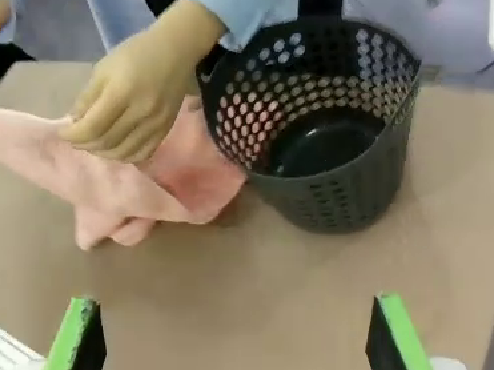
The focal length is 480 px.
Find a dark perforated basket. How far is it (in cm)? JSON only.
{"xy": [309, 108], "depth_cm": 70.0}
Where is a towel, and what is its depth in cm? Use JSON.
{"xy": [188, 181], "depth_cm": 76.5}
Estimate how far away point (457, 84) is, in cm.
166.0
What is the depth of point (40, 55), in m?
2.865
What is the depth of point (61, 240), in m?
0.809
